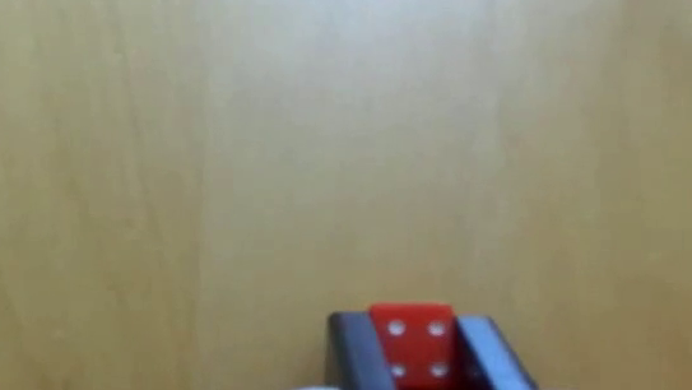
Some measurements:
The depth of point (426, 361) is 0.166m.
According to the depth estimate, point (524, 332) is 0.187m from the camera.
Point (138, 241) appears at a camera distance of 0.177m.
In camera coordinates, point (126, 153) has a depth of 0.183m.
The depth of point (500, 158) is 0.200m.
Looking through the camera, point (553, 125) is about 0.205m away.
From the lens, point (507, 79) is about 0.207m away.
